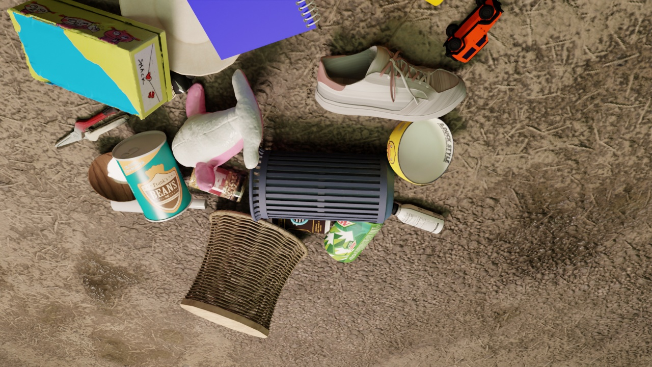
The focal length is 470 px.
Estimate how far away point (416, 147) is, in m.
0.775
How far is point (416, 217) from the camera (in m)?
0.949
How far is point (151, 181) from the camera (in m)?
0.842
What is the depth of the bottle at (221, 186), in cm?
93.3
